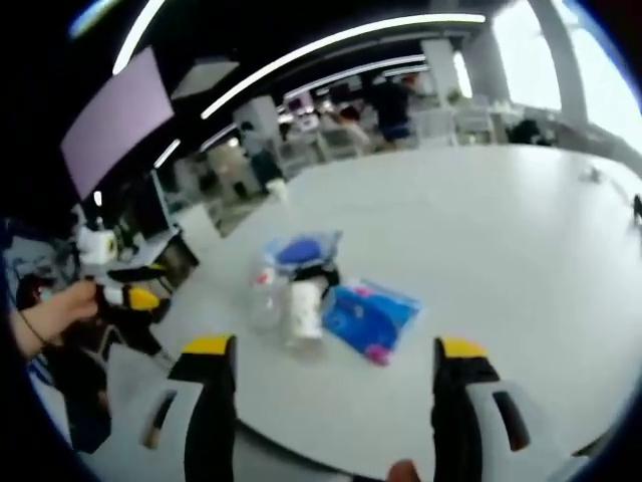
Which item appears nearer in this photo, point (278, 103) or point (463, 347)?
point (463, 347)

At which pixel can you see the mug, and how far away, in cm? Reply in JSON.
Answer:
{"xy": [303, 309], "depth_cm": 28.6}

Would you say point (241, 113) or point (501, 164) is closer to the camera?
point (501, 164)

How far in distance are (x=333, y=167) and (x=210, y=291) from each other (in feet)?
2.850

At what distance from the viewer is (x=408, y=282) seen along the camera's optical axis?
1.123ft

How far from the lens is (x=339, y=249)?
482 mm

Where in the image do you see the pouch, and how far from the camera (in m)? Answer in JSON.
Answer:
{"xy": [301, 249], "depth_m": 0.505}

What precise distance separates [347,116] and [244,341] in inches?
103.60

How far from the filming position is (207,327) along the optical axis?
1.300 ft

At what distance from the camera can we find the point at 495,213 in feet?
1.294

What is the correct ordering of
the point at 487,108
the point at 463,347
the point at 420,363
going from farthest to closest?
1. the point at 487,108
2. the point at 420,363
3. the point at 463,347

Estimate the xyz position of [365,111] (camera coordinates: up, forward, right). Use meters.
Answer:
(2.088, 2.864, 0.547)

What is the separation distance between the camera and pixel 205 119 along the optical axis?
3673 millimetres

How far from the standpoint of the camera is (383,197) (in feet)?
2.045

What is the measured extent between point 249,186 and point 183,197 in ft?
5.559

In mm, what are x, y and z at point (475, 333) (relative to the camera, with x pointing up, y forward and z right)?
(-122, 223, 198)

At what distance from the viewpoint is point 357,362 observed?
25.9 centimetres

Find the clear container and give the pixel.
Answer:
[263, 298]

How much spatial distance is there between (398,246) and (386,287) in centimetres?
11.0

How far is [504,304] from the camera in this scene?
0.765ft

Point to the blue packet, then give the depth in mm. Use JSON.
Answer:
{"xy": [363, 313], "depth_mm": 304}
